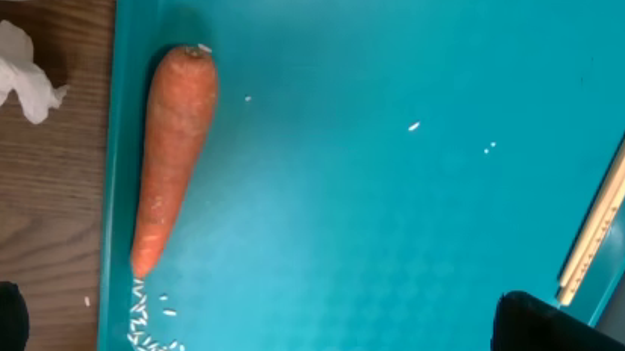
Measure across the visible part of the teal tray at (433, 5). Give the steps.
Physical span ≈ 27.4 cm
Edge pixels: (109, 133), (624, 133)
Span in pixels = 624 - 109 = 515 px
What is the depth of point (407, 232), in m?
0.281
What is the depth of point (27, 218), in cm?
25.9
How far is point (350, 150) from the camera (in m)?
0.256
